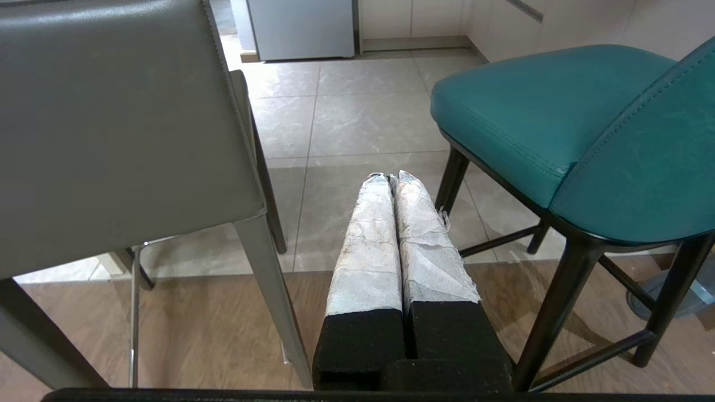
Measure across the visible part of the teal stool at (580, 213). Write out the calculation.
Physical size ≈ 60.0 cm
Endpoints: (570, 49), (590, 367)
Size in the image = √((590 - 570)² + (367 - 49)²) = 319 px
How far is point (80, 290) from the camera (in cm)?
104.6
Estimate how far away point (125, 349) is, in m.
0.904
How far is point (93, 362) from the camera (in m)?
0.881
